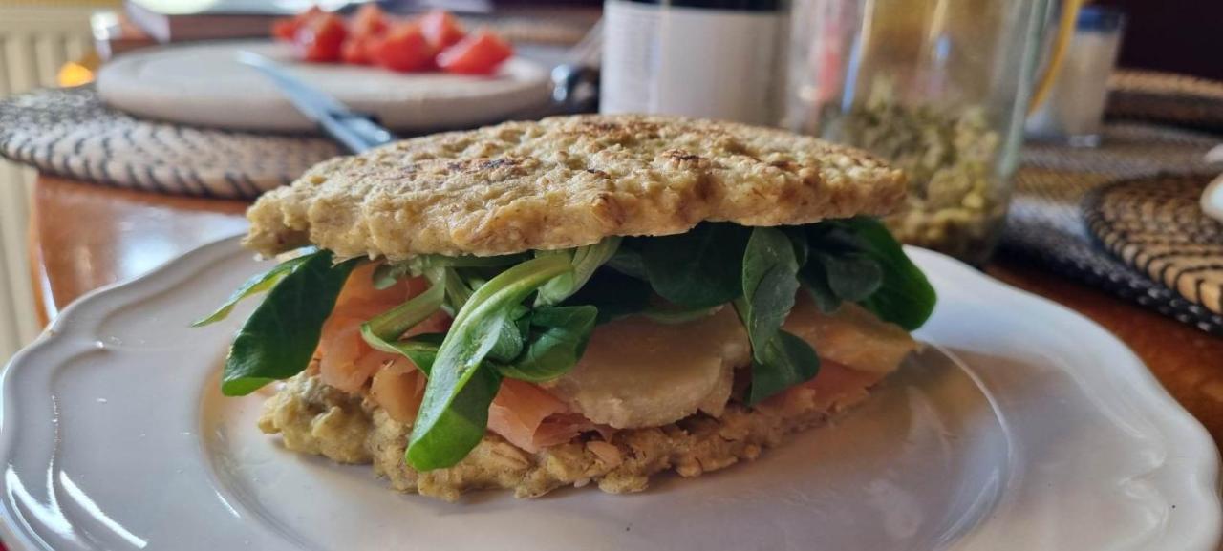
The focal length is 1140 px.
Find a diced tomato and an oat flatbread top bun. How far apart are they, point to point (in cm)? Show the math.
Diced tomato: pixel (476, 53), depth ≈ 56.3 cm
Oat flatbread top bun: pixel (568, 188), depth ≈ 23.4 cm
Difference across the image ≈ 10.8 cm
Depth difference = 56.3 - 23.4 = 32.9 cm
Total distance = √(difference across the image² + depth difference²) = √(10.8² + 32.9²) = 34.6 cm
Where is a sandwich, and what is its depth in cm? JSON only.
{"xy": [570, 305], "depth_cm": 25.7}
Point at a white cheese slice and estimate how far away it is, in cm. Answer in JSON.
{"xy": [655, 370], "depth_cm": 24.9}
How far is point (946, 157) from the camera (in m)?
0.37
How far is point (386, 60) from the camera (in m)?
0.57
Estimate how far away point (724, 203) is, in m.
0.24
